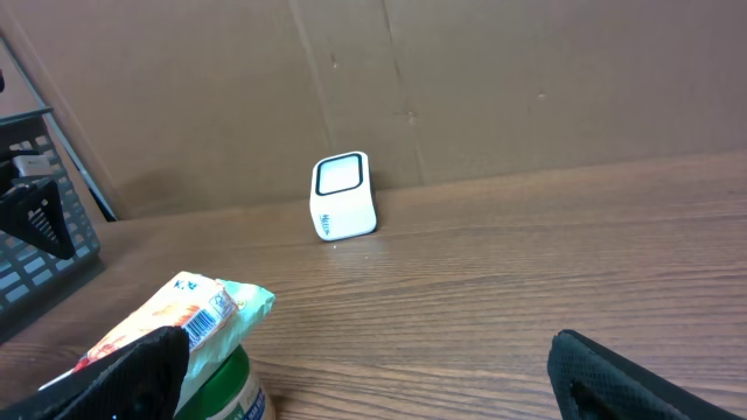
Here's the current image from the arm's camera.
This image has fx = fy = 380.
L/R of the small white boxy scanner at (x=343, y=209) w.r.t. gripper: left
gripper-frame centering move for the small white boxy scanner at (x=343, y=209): left by 4.0 centimetres, down by 15.0 centimetres
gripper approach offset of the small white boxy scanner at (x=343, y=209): 41.0 centimetres
